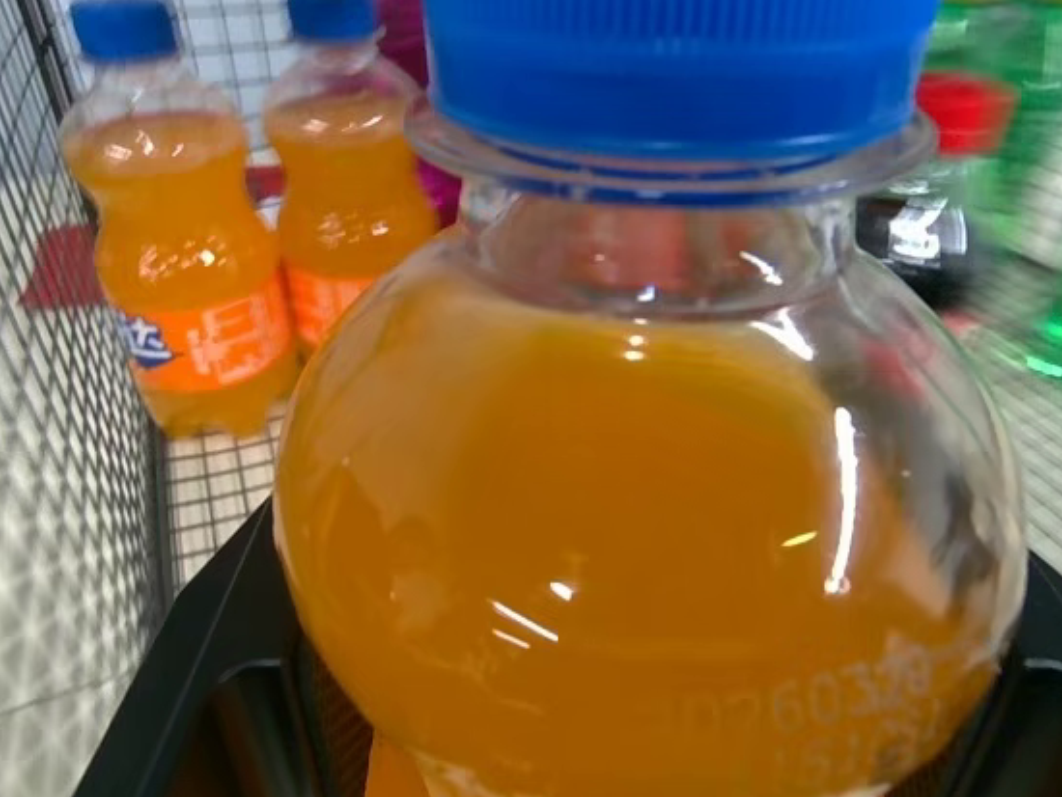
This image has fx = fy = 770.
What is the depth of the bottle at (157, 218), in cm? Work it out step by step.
Real span ~ 5.1 cm
Opposite edges: (99, 235), (245, 193)
Span in pixels = sqrt((245 - 99)**2 + (235 - 193)**2) = 152 px
Distance from the camera = focal length * real span / span in pixels = 770 * 5.1 / 152 = 25.8 cm
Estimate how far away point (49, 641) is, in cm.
24.0
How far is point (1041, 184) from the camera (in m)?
0.39
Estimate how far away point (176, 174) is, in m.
0.25
